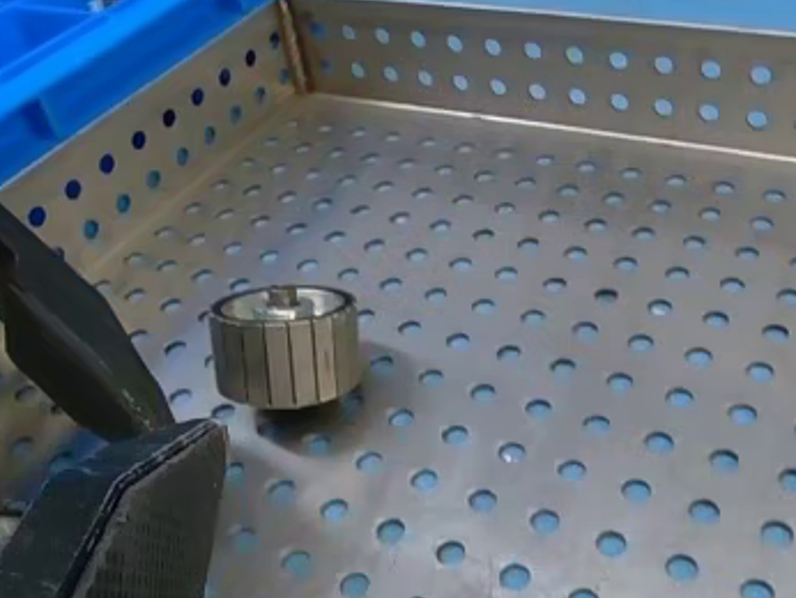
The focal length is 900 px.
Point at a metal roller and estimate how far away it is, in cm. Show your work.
Position in the image: (288, 353)
Opposite edges: (214, 354), (356, 341)
Size in the image = sqrt((356 - 214)^2 + (354 - 341)^2) = 143 px
Real size ≈ 3.3 cm
Depth = focal length * real size / size in the image = 900 * 3.3 / 143 = 20.8 cm
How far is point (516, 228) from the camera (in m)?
0.27
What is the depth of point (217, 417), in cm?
22.6
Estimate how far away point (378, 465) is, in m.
0.21
